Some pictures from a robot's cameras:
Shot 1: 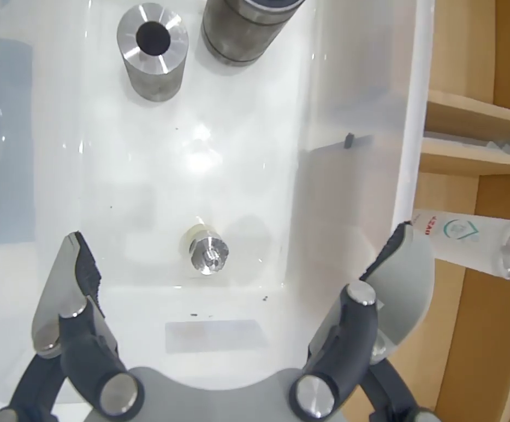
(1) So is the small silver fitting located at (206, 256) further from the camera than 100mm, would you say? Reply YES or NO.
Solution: YES
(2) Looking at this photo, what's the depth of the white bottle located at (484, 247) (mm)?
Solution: It's about 182mm away.
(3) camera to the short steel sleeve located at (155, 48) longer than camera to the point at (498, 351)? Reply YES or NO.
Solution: NO
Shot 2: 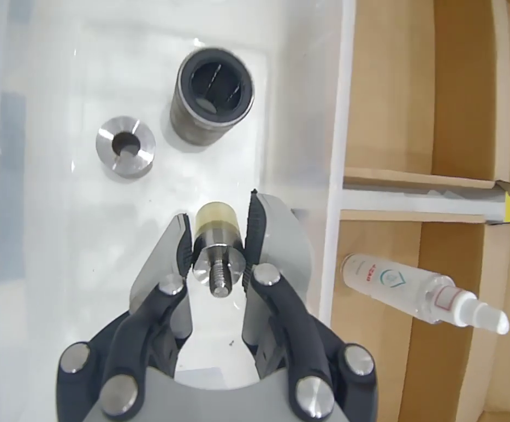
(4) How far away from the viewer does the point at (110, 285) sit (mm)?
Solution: It's roughly 212mm from the lens.
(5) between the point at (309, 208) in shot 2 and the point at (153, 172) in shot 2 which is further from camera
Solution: I think the point at (153, 172) in shot 2.
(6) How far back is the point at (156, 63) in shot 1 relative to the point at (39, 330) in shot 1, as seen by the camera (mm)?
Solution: Looks like 63mm.
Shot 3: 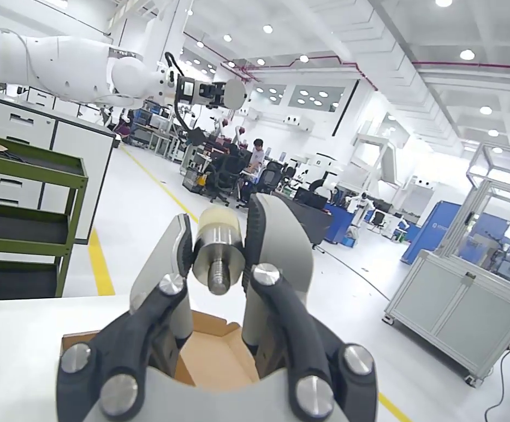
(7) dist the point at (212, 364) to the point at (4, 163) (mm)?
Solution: Just about 948mm.
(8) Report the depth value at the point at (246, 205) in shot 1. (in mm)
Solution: 213mm or so.
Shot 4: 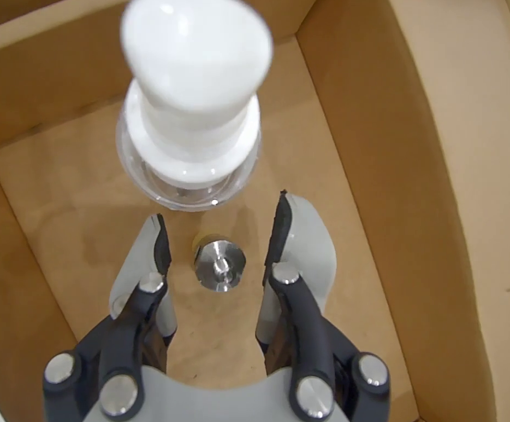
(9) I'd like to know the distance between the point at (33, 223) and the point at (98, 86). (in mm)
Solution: Around 87mm.
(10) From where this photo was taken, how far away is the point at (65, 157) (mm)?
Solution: I'd estimate 141mm.
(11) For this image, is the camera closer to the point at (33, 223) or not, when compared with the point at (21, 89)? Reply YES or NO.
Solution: NO
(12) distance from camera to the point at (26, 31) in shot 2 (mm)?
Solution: I'd estimate 124mm.
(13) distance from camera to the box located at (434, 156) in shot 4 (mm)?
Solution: Approximately 124mm.
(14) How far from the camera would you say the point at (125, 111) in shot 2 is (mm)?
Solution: 208mm, roughly.
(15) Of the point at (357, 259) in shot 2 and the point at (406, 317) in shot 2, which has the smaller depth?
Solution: the point at (357, 259) in shot 2
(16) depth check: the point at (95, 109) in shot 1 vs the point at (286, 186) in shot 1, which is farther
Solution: It's the point at (286, 186) in shot 1.
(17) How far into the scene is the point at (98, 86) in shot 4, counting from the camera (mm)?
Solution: Looks like 129mm.
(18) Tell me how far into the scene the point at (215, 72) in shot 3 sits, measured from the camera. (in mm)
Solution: Close to 6264mm.
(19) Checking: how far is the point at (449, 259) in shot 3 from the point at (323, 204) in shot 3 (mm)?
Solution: Around 1710mm.
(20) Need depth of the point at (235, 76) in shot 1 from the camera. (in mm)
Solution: 199mm, roughly.
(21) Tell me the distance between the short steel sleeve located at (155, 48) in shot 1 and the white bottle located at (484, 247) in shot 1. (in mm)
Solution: Around 246mm.
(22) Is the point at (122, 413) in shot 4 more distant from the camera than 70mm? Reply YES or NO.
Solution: NO
